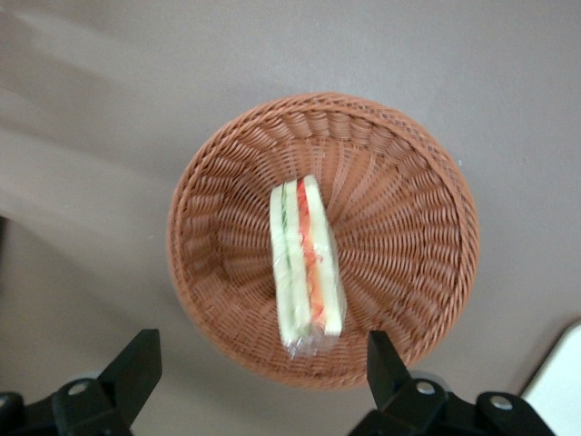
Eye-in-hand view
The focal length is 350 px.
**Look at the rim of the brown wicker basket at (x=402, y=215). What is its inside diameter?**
approx. 27.3 cm

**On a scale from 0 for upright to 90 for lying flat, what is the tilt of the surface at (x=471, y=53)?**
approx. 90°

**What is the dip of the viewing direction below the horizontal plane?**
approx. 76°

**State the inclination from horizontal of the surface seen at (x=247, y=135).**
approx. 62°

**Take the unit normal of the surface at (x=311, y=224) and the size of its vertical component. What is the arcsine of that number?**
approx. 48°

